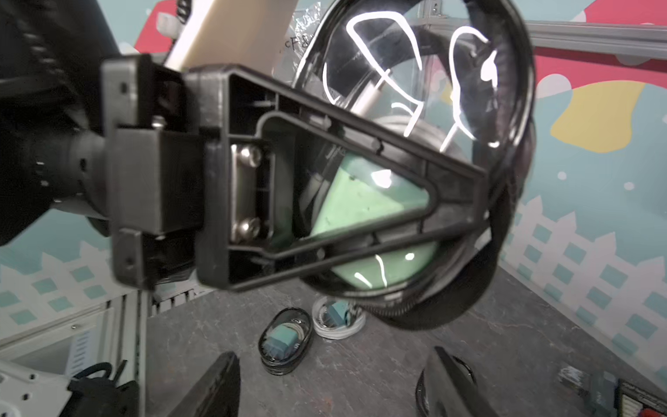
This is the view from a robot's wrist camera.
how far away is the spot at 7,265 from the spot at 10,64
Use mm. 620
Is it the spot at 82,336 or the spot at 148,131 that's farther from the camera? spot at 82,336
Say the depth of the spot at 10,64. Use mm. 103
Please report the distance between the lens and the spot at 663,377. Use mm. 474
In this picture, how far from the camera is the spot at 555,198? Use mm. 550
